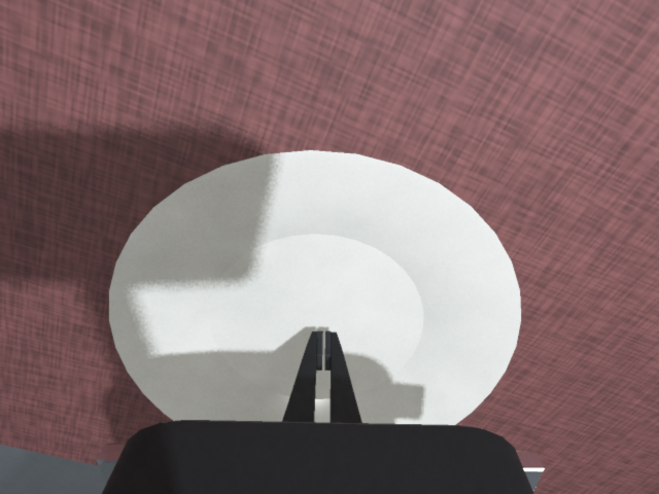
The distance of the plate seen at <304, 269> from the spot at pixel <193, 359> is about 6.9 cm.
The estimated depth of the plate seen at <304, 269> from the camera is 16.6 cm.
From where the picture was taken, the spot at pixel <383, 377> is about 19.8 cm away.
